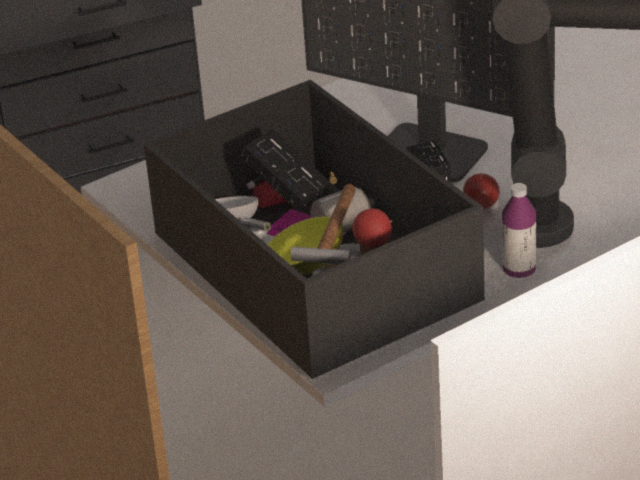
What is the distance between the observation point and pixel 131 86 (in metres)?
5.620

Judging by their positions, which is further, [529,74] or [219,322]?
[219,322]

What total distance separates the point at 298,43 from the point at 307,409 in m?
1.845

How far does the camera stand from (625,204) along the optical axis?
417.9 centimetres

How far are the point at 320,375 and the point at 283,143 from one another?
577mm

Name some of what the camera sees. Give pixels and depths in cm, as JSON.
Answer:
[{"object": "bottle", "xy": [519, 234], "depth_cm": 393.4}, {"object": "hammer", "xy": [329, 235], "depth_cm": 386.7}]

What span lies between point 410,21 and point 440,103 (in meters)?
0.201

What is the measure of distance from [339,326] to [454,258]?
26.7 centimetres

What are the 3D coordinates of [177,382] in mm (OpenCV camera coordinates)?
(-364, 364, 5186)

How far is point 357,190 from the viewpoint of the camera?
411.6 cm

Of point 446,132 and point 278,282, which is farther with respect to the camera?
point 446,132

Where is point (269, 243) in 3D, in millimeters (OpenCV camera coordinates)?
(-100, 7, 4011)

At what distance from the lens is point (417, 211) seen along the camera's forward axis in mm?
4020

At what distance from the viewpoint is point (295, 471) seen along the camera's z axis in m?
4.880

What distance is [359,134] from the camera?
411.3 centimetres

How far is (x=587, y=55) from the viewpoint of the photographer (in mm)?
4680

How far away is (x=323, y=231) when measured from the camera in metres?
4.023
